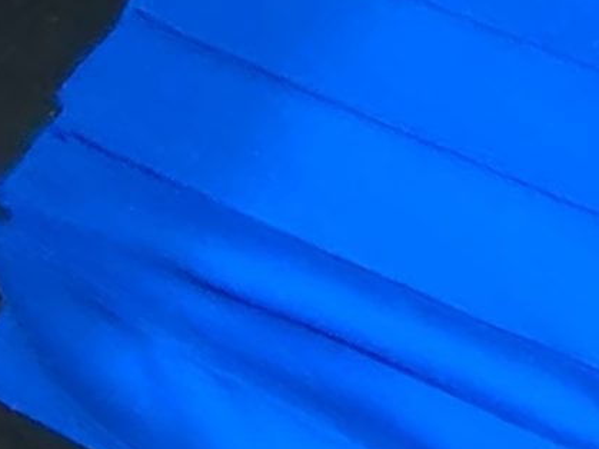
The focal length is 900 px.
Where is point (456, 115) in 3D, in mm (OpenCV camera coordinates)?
(110, -76, 630)

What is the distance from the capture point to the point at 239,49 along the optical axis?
2.027 ft

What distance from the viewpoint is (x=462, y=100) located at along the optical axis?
0.633 metres

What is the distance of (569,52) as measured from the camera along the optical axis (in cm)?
64.1

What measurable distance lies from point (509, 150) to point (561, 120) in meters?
0.042

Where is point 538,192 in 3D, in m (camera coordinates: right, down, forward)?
(0.161, -0.022, 0.609)

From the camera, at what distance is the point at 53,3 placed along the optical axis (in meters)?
1.093

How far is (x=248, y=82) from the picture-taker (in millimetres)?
615

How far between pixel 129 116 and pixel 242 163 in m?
0.082

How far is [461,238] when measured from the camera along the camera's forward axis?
0.608 metres

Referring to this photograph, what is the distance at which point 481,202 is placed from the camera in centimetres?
61.1

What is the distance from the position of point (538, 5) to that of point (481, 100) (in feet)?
0.265

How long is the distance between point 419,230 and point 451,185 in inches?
1.49

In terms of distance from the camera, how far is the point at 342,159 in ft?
2.042

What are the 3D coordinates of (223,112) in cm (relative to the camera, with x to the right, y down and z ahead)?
(-5.2, -7.7, 61.6)

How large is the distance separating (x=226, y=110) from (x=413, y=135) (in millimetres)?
130

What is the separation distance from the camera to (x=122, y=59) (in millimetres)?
603
